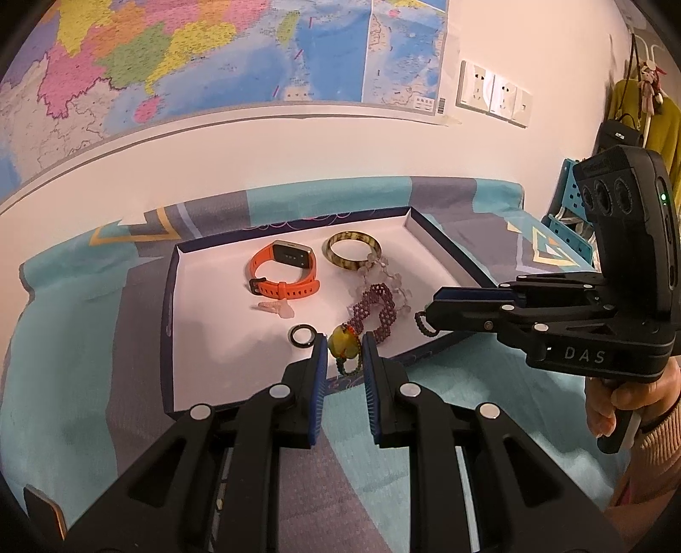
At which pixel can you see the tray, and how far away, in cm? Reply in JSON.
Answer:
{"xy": [168, 306], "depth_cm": 18.5}

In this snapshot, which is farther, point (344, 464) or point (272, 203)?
point (272, 203)

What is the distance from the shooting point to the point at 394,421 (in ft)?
0.225

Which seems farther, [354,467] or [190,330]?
[190,330]

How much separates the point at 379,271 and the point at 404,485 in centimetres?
19.8

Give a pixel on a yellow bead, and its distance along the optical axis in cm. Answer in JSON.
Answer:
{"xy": [343, 343], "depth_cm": 12.1}

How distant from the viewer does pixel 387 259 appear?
11.54 inches

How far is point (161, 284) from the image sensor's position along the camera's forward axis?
0.231 meters

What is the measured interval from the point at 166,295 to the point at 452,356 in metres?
0.254

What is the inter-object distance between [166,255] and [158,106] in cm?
19.6

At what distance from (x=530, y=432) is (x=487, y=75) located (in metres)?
0.527

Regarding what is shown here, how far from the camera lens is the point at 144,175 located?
24.2cm

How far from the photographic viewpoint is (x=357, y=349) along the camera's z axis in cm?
12.2

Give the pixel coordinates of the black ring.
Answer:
(303, 335)

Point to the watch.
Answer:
(283, 277)

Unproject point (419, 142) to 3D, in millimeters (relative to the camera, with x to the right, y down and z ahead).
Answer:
(123, -213, 371)

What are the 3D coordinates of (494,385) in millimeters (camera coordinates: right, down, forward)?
(129, 95, 181)

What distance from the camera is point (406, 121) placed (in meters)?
0.341

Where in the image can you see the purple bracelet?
(375, 311)

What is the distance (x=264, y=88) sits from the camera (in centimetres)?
24.4

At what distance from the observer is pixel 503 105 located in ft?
1.197

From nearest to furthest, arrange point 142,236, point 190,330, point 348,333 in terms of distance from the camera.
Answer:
point 348,333 → point 190,330 → point 142,236
